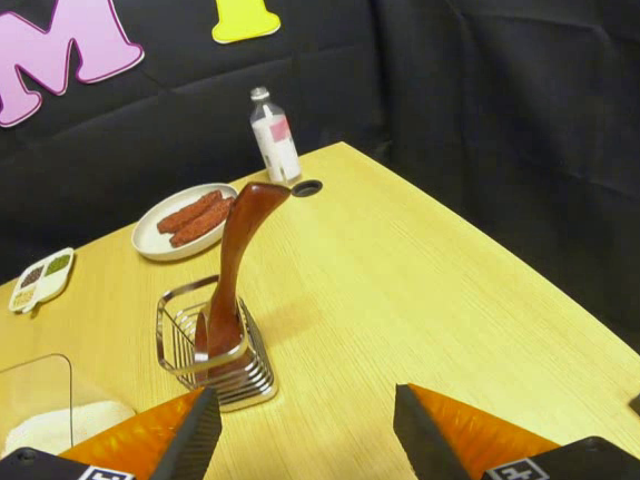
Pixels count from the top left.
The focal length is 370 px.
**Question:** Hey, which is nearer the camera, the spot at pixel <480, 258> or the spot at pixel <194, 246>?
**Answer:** The spot at pixel <480, 258>.

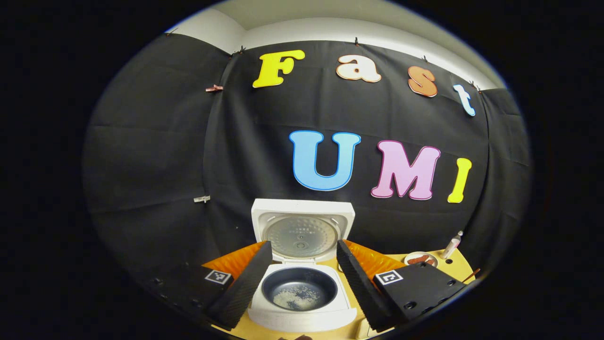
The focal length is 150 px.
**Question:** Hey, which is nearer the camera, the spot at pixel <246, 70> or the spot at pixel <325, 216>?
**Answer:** The spot at pixel <325, 216>.

